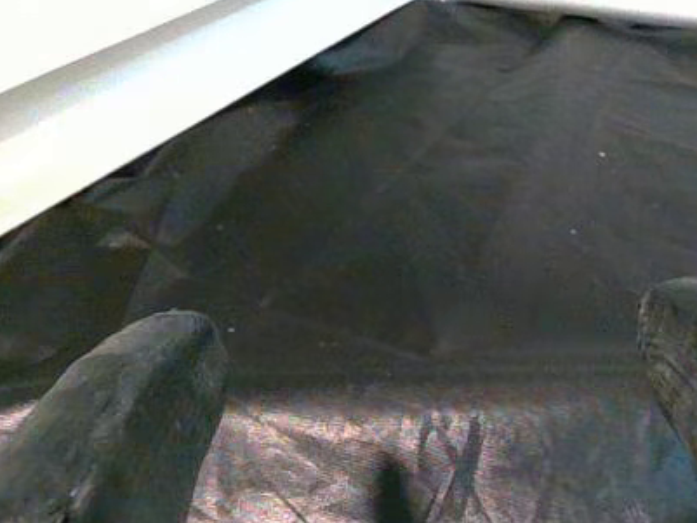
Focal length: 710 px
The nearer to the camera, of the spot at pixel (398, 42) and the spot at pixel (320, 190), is the spot at pixel (320, 190).
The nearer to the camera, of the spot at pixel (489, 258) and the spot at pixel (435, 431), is the spot at pixel (435, 431).
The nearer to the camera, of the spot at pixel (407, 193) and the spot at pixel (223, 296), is the spot at pixel (223, 296).
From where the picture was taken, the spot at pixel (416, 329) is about 225 mm away.
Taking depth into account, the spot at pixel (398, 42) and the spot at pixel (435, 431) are 325 mm apart.
